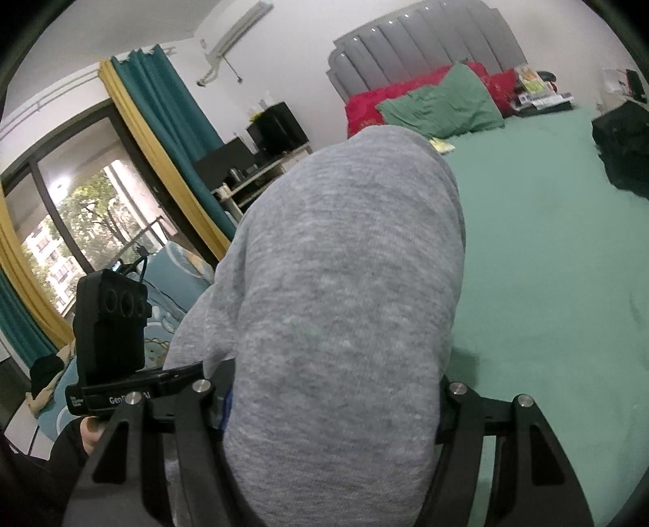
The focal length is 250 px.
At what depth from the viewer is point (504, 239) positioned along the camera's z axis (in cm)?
30.5

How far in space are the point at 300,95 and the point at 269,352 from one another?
223.4cm

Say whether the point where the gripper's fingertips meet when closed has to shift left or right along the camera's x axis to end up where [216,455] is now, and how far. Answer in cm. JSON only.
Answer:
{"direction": "left", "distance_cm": 3.1}

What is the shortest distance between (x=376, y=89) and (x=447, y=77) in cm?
81.3

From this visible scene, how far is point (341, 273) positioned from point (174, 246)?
4.185 feet

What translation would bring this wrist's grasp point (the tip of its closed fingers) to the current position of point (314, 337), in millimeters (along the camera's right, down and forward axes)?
(-4, -18, -63)

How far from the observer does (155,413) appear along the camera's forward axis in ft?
0.191

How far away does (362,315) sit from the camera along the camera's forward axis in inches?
2.72

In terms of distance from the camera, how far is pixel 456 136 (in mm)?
872

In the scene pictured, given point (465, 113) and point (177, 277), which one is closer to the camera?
point (465, 113)

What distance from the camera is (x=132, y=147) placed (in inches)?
50.42

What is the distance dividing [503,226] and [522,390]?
276mm

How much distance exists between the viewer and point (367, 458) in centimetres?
5.3

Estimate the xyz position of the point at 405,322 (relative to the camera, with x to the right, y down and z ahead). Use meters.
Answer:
(0.023, 0.015, 0.071)

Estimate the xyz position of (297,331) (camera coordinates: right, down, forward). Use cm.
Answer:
(-0.8, 1.7, 6.8)

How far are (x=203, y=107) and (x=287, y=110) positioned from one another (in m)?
0.830

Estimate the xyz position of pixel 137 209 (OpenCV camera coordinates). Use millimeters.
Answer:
(-2637, -850, 2637)

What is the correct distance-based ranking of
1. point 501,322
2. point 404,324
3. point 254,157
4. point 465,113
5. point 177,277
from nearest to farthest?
point 404,324, point 501,322, point 465,113, point 177,277, point 254,157

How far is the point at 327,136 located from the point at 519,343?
6.964 ft

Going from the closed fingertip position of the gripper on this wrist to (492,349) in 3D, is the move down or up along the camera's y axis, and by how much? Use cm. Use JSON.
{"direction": "down", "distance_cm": 4.3}

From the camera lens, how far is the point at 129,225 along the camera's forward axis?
2.563 m

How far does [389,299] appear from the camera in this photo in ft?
0.236

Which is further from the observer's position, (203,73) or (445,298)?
(203,73)

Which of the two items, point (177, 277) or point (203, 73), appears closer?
point (177, 277)

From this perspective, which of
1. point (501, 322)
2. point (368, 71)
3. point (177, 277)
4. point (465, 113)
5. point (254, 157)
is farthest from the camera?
point (254, 157)

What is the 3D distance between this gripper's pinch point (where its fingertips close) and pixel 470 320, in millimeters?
201

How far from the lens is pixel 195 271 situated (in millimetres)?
1117
